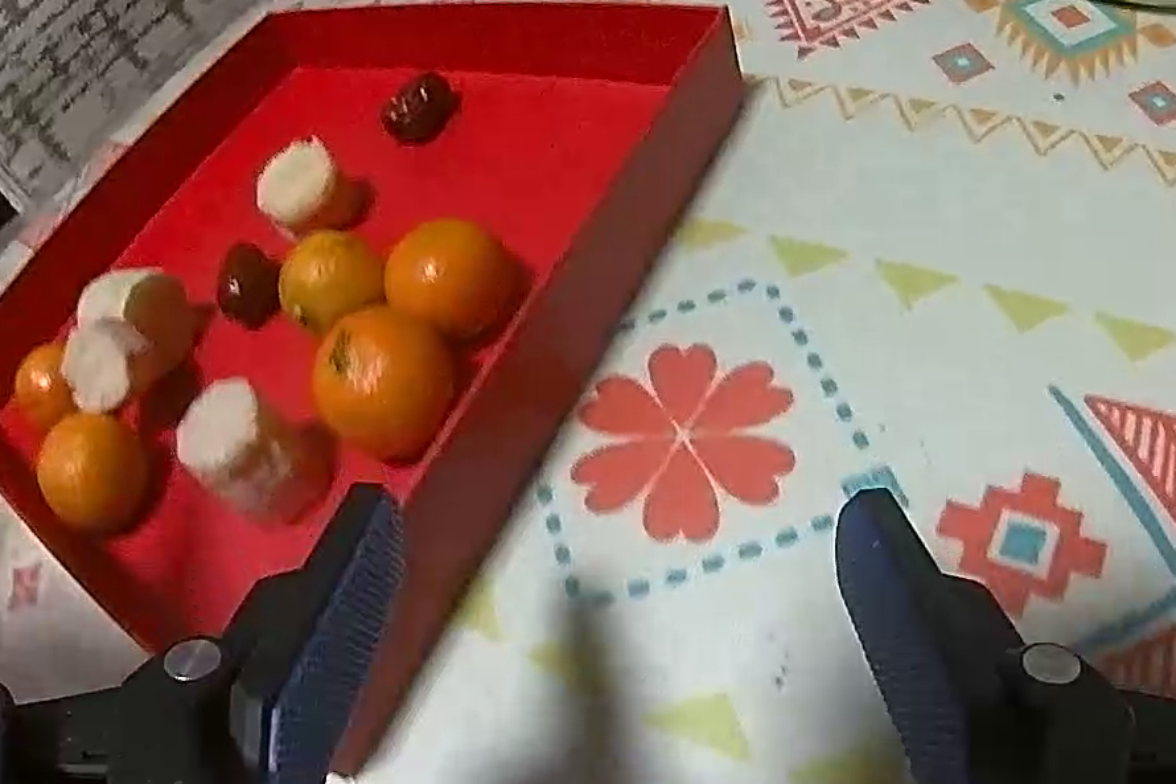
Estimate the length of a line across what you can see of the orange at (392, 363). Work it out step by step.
Real span: about 3.4 cm
Edges: (350, 444), (416, 319)
Span in the image = sqrt((416 - 350)^2 + (444 - 319)^2) = 141 px
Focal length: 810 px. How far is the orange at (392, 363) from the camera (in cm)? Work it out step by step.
Depth = focal length * real span / span in the image = 810 * 3.4 / 141 = 19.5 cm
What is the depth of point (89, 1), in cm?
53.4
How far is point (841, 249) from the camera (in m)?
0.213
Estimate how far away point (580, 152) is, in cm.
26.3
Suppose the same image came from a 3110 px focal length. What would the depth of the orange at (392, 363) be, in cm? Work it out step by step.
Depth = focal length * real span / span in the image = 3110 * 3.4 / 141 = 75.0 cm
